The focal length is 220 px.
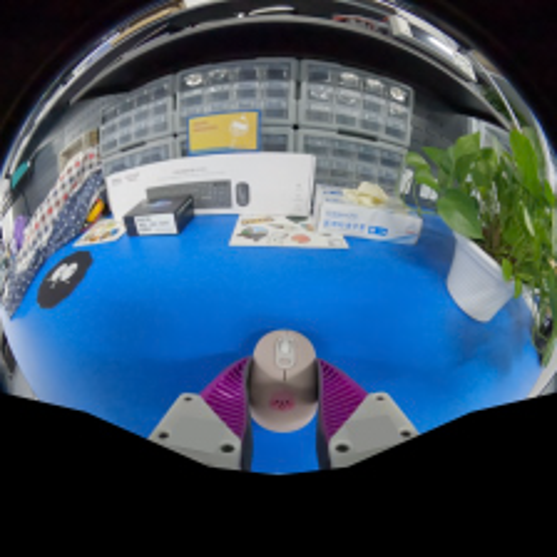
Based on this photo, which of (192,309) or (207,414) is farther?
(192,309)

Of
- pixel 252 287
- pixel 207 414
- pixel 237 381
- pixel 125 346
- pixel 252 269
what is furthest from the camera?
pixel 252 269

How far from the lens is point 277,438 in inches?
5.63

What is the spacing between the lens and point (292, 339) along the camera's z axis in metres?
0.140

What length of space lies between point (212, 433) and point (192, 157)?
18.72 inches

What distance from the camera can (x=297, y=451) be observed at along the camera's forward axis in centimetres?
13.3

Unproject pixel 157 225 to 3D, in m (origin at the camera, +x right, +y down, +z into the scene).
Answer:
(-0.247, -0.107, 0.386)

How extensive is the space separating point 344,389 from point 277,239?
0.316 m

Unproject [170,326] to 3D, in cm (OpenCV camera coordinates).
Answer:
(-12.8, 5.8, 22.9)

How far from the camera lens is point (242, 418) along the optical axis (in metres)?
0.078

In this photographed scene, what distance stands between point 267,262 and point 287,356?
0.720ft

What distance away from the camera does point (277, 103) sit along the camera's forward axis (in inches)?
14.20

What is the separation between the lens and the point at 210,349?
211mm

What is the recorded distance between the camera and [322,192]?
0.409 meters

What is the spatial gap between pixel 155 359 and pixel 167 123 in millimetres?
520

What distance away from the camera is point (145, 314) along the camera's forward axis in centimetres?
24.0

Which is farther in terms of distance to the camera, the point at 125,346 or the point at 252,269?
the point at 252,269

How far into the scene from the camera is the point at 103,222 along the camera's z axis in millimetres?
487

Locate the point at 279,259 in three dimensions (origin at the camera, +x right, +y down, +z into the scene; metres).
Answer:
(0.001, -0.028, 0.341)

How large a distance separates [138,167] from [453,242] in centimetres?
85.3

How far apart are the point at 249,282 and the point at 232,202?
0.240 meters

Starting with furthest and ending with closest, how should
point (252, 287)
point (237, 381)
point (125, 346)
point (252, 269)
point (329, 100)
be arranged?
point (329, 100), point (252, 269), point (252, 287), point (125, 346), point (237, 381)
